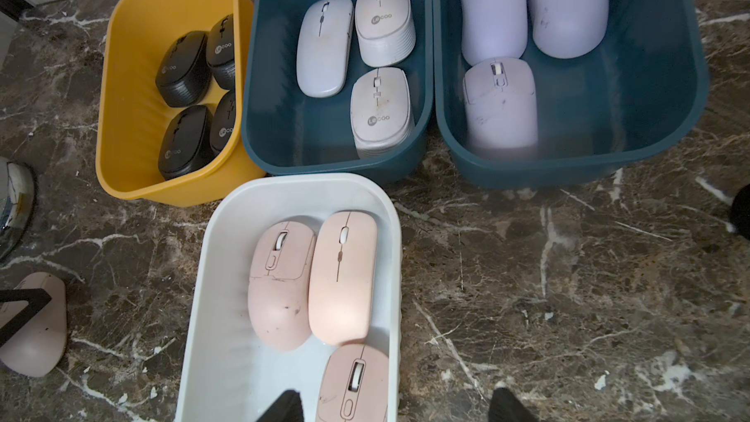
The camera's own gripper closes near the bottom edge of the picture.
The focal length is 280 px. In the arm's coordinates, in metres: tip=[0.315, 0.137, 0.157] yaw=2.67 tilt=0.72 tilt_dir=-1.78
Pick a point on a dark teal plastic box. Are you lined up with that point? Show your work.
Dark teal plastic box: pixel (621, 99)
Going straight down, the gripper lands at: (435, 351)
Error right in the picture ≈ 0.160 m
Error up in the picture ≈ 0.193 m
Picture right, in the arm's axes = (cos(yaw), sin(yaw)) = (cos(2.67), sin(2.67)) = (-0.891, 0.454)
Picture up, in the arm's axes = (-sin(yaw), cos(yaw)) = (-0.454, -0.891)
Move = error right × picture right + error up × picture up = 0.160 × (-0.891, 0.454) + 0.193 × (-0.454, -0.891) = (-0.230, -0.099) m
New position = tip + move = (0.315, 0.137) + (-0.230, -0.099) = (0.085, 0.038) m
Length of the move = √((-0.230)² + (-0.099)²) = 0.250 m
Lined up (within 0.02 m)? 0.250 ≥ 0.02, so no
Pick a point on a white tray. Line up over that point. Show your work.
White tray: pixel (235, 373)
Going straight down, the gripper lands at: (435, 351)
Error right in the picture ≈ -0.176 m
Error up in the picture ≈ -0.020 m
Picture right, in the arm's axes = (cos(yaw), sin(yaw)) = (cos(2.67), sin(2.67)) = (-0.891, 0.454)
Picture up, in the arm's axes = (-sin(yaw), cos(yaw)) = (-0.454, -0.891)
Move = error right × picture right + error up × picture up = -0.176 × (-0.891, 0.454) + (-0.020) × (-0.454, -0.891) = (0.166, -0.062) m
New position = tip + move = (0.315, 0.137) + (0.166, -0.062) = (0.481, 0.075) m
Length of the move = √(0.166² + (-0.062)²) = 0.177 m
Already lined up (within 0.02 m)? 0.177 ≥ 0.02, so no
